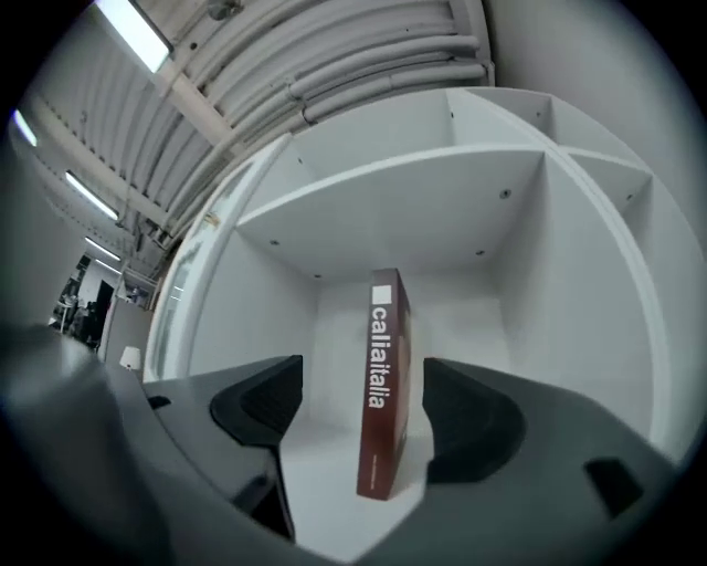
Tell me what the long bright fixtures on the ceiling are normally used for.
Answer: They are normally used to light up a room.
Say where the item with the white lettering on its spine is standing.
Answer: Inside a white shelf compartment, between the gripper jaws
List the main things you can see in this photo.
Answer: A dark red book, a white shelving unit, gripper jaws, ceiling pipes and ceiling lights are in view.
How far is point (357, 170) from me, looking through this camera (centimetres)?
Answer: 15cm
